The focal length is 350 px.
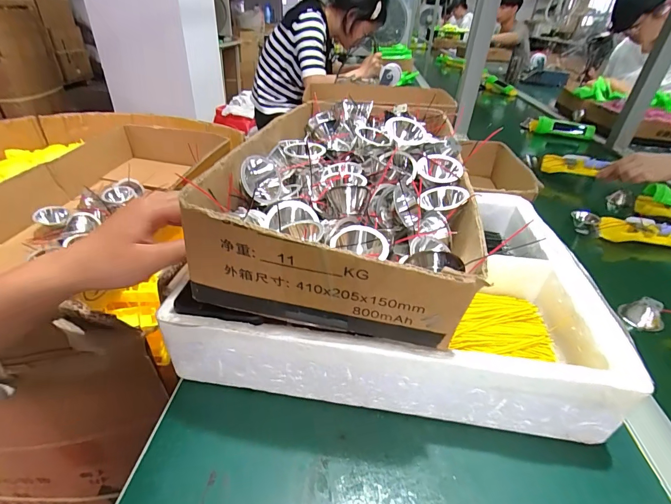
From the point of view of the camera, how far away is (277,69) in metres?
1.41

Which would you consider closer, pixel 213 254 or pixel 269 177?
pixel 213 254

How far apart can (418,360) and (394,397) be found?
0.05 m

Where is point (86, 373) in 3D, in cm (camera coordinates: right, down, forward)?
(-28.2, 13.7, 40.1)

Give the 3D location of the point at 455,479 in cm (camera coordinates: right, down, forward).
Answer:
(9.2, 17.4, 27.2)

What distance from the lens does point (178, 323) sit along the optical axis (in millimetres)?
287

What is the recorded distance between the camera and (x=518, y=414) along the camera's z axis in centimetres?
28.8

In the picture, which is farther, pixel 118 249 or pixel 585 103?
pixel 585 103

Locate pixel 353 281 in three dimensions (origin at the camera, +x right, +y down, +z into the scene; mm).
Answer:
(12, 20, 238)

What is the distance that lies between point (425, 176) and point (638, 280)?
0.48 metres

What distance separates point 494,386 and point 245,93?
2104mm

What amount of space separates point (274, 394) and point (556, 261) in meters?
0.32

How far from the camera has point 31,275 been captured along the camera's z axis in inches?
10.73

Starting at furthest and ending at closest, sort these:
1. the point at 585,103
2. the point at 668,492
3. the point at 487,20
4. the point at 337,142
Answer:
the point at 585,103 → the point at 487,20 → the point at 337,142 → the point at 668,492

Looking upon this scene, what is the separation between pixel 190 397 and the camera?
31.9cm

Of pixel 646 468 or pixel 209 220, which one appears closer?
pixel 209 220

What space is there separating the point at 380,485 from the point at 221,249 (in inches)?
8.31

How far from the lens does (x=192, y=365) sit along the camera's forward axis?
31.4 cm

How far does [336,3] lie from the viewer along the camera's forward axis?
1.30 metres

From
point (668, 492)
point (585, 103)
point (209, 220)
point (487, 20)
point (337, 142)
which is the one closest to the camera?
point (209, 220)

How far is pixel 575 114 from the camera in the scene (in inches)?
44.96

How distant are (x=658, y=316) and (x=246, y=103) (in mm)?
2080

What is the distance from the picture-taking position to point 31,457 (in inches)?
19.08
